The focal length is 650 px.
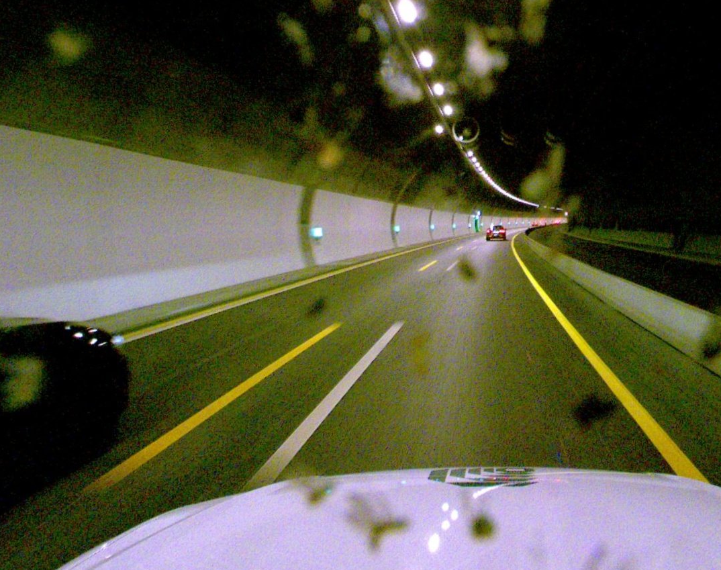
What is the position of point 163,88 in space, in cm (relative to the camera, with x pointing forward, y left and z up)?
(1302, 368, 373)

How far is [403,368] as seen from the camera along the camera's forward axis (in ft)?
23.0

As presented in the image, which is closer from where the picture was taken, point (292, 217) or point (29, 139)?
point (29, 139)

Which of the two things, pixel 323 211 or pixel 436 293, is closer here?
pixel 436 293

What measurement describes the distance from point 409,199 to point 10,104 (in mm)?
40142

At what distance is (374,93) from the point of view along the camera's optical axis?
2341 cm

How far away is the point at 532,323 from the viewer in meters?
9.54

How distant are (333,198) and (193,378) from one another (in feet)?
72.9

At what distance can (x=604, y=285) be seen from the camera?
1198 cm

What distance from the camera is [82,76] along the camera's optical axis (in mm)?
10914

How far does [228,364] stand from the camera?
25.3 ft

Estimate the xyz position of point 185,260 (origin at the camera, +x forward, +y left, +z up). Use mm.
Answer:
(15893, 3881, 589)

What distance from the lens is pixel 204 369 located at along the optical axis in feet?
24.8

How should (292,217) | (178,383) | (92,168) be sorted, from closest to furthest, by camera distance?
(178,383) → (92,168) → (292,217)

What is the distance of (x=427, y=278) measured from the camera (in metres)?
18.4

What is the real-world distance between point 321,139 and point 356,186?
29.6ft

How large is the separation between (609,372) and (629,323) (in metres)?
3.30

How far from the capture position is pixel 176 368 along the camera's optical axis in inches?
302

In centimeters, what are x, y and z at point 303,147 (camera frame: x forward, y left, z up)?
(2215, 181, 457)

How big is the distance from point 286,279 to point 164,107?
6698 millimetres

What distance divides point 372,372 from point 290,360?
1249 mm

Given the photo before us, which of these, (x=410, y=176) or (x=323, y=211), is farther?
(x=410, y=176)

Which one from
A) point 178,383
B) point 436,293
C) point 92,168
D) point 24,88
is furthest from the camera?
point 436,293
